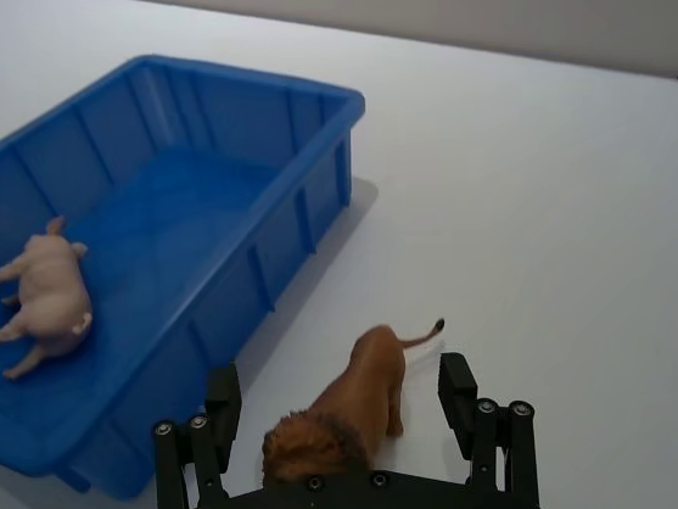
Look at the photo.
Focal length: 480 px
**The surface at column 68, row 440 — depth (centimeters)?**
It's about 14.5 centimeters away.

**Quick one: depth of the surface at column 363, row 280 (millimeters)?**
I'd estimate 274 millimeters.

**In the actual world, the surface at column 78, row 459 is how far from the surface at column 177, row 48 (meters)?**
About 0.463 meters apart.

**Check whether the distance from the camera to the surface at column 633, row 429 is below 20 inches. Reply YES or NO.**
YES

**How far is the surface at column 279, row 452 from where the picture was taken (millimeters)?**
The surface at column 279, row 452 sits about 140 millimeters away.

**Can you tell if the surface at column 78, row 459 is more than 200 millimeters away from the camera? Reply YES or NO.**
NO

